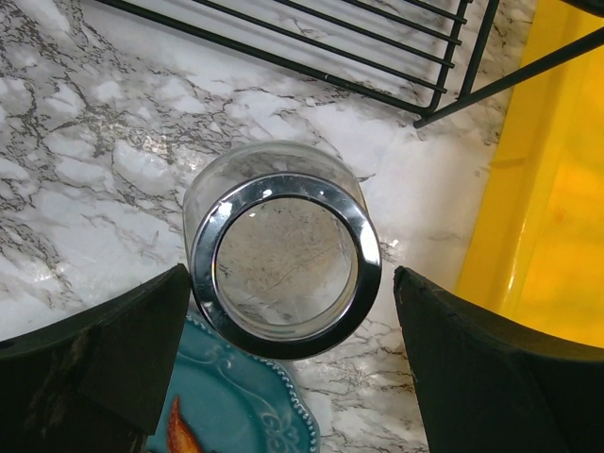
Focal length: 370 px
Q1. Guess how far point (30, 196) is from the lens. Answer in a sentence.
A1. Relative to the camera, point (30, 196) sits at a depth of 21.4 cm.

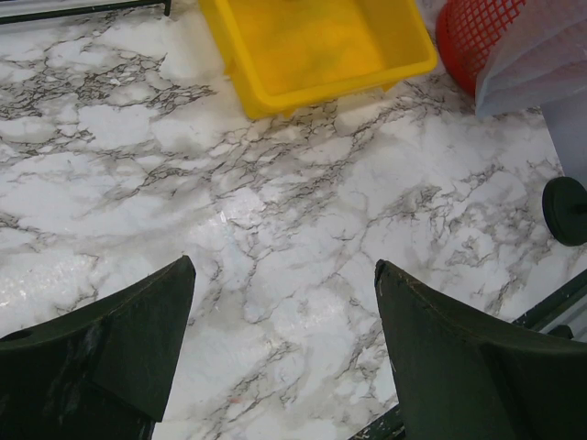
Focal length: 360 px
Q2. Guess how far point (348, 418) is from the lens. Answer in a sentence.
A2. Relative to the camera, point (348, 418) sits at a depth of 36.5 cm.

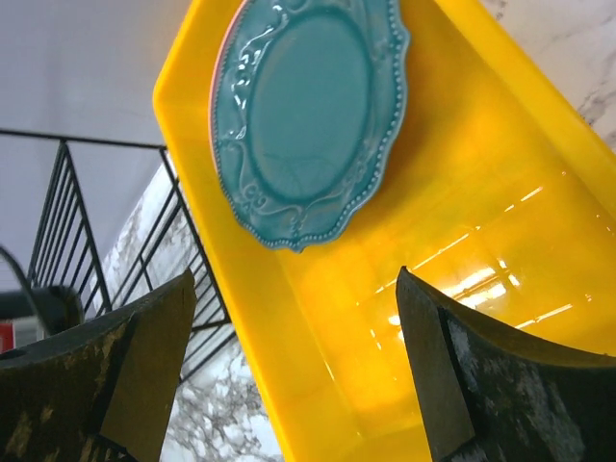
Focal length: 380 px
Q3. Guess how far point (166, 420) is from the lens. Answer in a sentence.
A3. Relative to the camera, point (166, 420) sits at a depth of 11.8 cm.

